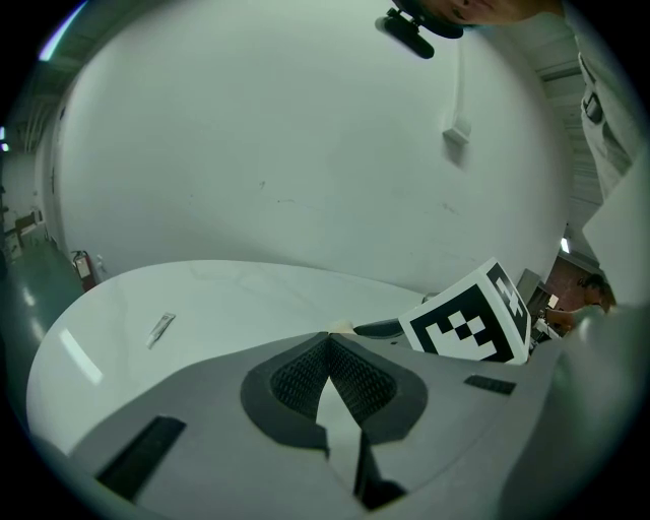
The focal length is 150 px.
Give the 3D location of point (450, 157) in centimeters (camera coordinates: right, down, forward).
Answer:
(40.4, -32.6, 36.9)

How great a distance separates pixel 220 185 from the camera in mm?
377

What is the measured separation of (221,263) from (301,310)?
0.256 metres

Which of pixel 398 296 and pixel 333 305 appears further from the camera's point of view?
pixel 398 296

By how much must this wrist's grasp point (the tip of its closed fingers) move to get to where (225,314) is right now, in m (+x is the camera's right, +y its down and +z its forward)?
(-0.184, 0.046, 0.121)

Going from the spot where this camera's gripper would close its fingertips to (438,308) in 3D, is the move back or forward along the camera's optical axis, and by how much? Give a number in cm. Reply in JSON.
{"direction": "back", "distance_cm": 2.2}

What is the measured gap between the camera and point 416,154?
0.370 m

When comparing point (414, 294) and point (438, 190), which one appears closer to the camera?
point (438, 190)

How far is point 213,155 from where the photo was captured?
1.122 ft

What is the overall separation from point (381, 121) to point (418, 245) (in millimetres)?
403

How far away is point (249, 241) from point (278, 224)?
11.0 centimetres

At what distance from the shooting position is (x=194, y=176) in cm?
35.6

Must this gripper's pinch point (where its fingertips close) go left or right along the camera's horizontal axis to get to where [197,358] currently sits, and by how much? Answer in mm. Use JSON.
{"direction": "left", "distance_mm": 183}

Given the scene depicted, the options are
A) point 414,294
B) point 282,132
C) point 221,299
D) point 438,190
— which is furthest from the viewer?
point 414,294

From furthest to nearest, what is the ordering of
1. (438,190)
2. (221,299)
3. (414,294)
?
(414,294) → (438,190) → (221,299)

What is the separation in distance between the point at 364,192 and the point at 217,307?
0.444 meters

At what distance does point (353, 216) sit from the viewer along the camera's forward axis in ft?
1.428

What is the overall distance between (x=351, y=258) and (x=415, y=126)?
46.0cm

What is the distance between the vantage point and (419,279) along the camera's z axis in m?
0.529

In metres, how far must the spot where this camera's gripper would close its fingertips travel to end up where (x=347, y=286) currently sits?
0.327

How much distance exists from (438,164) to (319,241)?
455 millimetres

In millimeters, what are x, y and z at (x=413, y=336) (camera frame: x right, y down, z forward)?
(62, 57, 94)

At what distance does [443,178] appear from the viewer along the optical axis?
395 millimetres

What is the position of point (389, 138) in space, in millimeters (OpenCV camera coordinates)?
(177, -336, 353)

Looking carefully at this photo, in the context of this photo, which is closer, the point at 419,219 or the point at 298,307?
the point at 298,307

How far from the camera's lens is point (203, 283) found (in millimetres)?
274

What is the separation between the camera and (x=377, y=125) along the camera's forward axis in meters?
0.338
